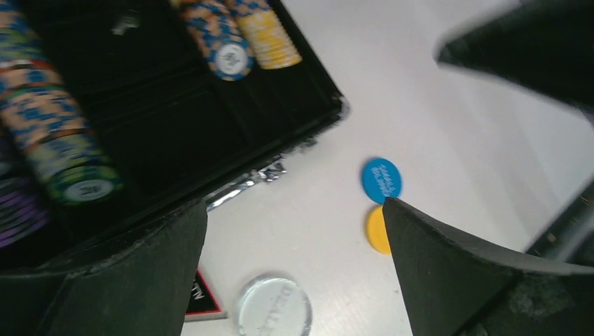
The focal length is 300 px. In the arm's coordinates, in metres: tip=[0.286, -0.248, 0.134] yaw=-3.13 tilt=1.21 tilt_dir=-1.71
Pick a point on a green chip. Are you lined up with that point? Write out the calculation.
Green chip: at (83, 185)
Going straight down, the gripper lands at: (242, 230)
Error right in the image ≈ -0.114 m
Error up in the image ≈ 0.021 m
Image right, in the arm's axes = (cos(yaw), sin(yaw)) = (cos(-3.13), sin(-3.13)) = (-1.000, -0.012)
Image up, in the arm's axes = (-sin(yaw), cos(yaw)) = (0.012, -1.000)
Move = error right × image right + error up × image up = -0.114 × (-1.000, -0.012) + 0.021 × (0.012, -1.000) = (0.114, -0.020) m
Target = tip + move = (0.286, -0.248) + (0.114, -0.020) = (0.400, -0.268) m
Length of the move = √(0.114² + (-0.020)²) = 0.116 m
Lined up (within 0.02 m)? 0.116 ≥ 0.02, so no
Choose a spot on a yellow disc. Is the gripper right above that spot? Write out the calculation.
Yellow disc: at (376, 225)
Going straight down, the gripper lands at: (242, 230)
Error right in the image ≈ 0.136 m
Error up in the image ≈ 0.008 m
Image right, in the arm's axes = (cos(yaw), sin(yaw)) = (cos(-3.13), sin(-3.13)) = (-1.000, -0.012)
Image up, in the arm's axes = (-sin(yaw), cos(yaw)) = (0.012, -1.000)
Move = error right × image right + error up × image up = 0.136 × (-1.000, -0.012) + 0.008 × (0.012, -1.000) = (-0.136, -0.010) m
Target = tip + move = (0.286, -0.248) + (-0.136, -0.010) = (0.150, -0.258) m
Length of the move = √((-0.136)² + (-0.010)²) = 0.136 m
Lined up (within 0.02 m)? 0.136 ≥ 0.02, so no
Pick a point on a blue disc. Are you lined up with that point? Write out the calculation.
Blue disc: at (382, 178)
Going straight down, the gripper lands at: (242, 230)
Error right in the image ≈ 0.147 m
Error up in the image ≈ 0.059 m
Image right, in the arm's axes = (cos(yaw), sin(yaw)) = (cos(-3.13), sin(-3.13)) = (-1.000, -0.012)
Image up, in the arm's axes = (-sin(yaw), cos(yaw)) = (0.012, -1.000)
Move = error right × image right + error up × image up = 0.147 × (-1.000, -0.012) + 0.059 × (0.012, -1.000) = (-0.146, -0.061) m
Target = tip + move = (0.286, -0.248) + (-0.146, -0.061) = (0.140, -0.309) m
Length of the move = √((-0.146)² + (-0.061)²) = 0.158 m
Lined up (within 0.02 m)? 0.158 ≥ 0.02, so no
